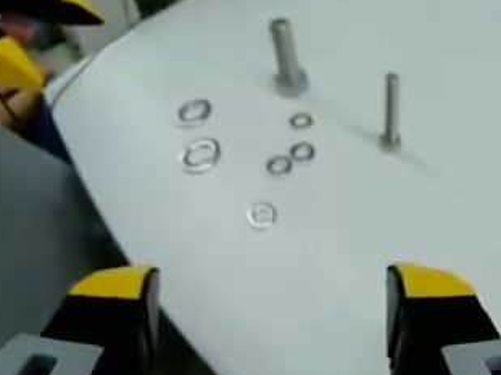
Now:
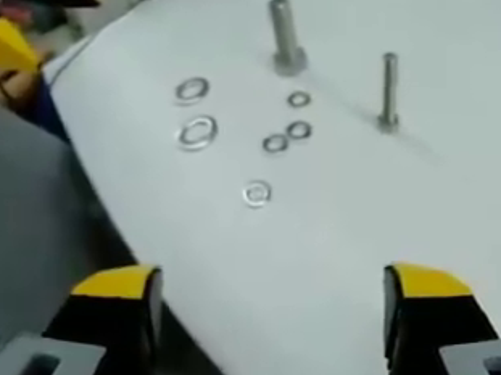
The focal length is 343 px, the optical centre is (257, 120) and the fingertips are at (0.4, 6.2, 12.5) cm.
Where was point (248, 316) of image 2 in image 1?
[253, 332]
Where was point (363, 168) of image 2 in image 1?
[366, 187]
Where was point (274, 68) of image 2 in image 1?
[275, 89]
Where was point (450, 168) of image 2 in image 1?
[451, 184]
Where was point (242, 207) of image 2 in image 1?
[247, 229]
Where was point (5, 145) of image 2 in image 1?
[7, 165]
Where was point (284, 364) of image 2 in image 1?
out of view
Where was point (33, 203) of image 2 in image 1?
[35, 224]
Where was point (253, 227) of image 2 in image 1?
[258, 248]
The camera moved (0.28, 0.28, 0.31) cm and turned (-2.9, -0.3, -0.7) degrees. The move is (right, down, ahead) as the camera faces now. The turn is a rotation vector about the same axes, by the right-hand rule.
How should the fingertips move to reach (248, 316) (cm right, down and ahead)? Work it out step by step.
Match in image 1: (253, 332)
Lens distortion: too large to triangulate
Depth by eye: about 16.3 cm
Right of the camera: about -0.5 cm
Down from the camera: about 10.6 cm
From the fingertips = (right, down, depth) - fingertips = (-0.5, 10.6, 16.3) - (0.4, 6.2, 12.5) = (-0.9, 4.4, 3.8) cm
Between the fingers? no
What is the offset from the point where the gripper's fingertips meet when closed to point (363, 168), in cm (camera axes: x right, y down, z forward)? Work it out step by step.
Match in image 1: (366, 187)
Lens distortion: small
Corrected for the turn = (366, 187) rotated by (2.9, 0.3, 0.7) degrees = (366, 171)
Disparity in x = 366 - 363 = 3 px, too small to triangulate
Depth by eye: about 21.5 cm
Right of the camera: about 6.9 cm
Down from the camera: about 3.1 cm
From the fingertips = (right, down, depth) - fingertips = (6.9, 3.1, 21.5) - (0.4, 6.2, 12.5) = (6.5, -3.1, 9.0) cm
Between the fingers? no
